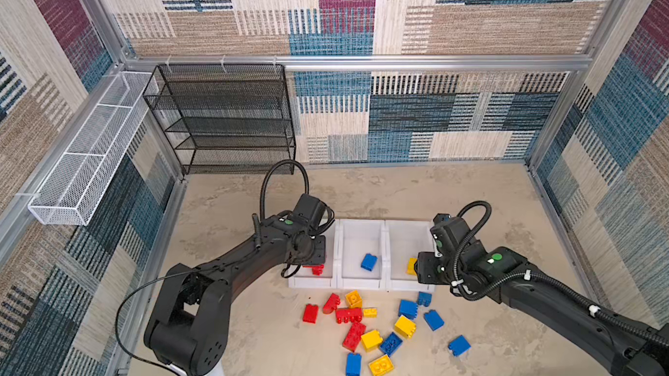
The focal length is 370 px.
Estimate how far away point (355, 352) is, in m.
0.85
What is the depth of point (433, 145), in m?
1.23
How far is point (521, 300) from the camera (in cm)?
55.4
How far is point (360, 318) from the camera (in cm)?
88.4
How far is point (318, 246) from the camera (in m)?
0.84
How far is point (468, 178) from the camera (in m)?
1.20
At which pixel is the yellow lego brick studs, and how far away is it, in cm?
(354, 300), 89.4 cm
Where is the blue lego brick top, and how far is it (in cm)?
(423, 299), 90.7 cm
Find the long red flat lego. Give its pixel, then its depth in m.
(355, 314), 0.880 m
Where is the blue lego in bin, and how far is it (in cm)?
(369, 261), 99.7 cm
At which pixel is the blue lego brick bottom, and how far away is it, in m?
(392, 342), 0.853 m
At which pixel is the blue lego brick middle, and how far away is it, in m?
(434, 321), 0.893 m
